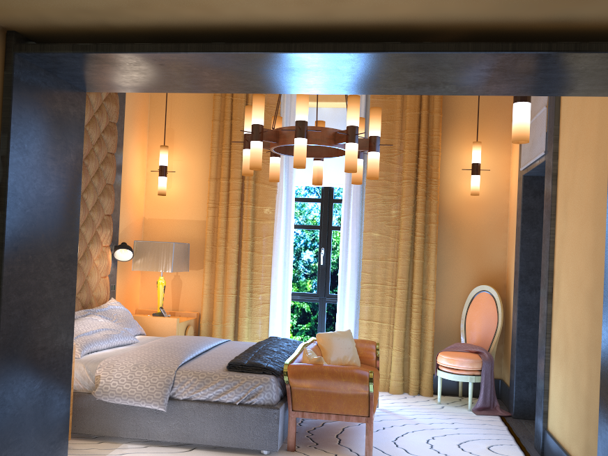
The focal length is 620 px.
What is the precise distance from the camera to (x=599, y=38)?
227cm

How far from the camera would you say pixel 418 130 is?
628 cm

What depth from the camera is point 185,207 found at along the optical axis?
6800 mm

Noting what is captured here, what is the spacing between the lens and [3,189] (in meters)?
2.47

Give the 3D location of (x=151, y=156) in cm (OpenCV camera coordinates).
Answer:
(-169, -79, 689)

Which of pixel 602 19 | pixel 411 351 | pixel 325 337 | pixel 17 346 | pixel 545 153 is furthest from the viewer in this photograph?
pixel 411 351

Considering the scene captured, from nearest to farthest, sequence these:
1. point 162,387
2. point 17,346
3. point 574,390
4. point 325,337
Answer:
point 17,346, point 574,390, point 162,387, point 325,337

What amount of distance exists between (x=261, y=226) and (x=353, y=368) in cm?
266

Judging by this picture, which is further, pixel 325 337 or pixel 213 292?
pixel 213 292

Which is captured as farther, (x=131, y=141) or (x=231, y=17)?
(x=131, y=141)

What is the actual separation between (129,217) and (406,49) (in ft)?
15.8

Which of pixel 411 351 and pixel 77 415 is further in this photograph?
pixel 411 351

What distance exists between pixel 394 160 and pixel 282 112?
1.29 meters

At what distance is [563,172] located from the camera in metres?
4.28

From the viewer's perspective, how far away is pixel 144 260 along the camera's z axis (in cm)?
610

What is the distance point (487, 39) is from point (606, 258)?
1084 millimetres

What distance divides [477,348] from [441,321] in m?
0.60

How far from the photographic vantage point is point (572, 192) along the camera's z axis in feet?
13.2

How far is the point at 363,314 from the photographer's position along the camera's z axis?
20.7ft

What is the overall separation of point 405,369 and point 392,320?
518 mm

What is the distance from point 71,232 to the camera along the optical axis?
2.97 m

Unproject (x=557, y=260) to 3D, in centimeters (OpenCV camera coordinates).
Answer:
(178, 23, 433)

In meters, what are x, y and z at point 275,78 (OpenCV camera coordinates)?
(-0.12, -0.64, 2.68)
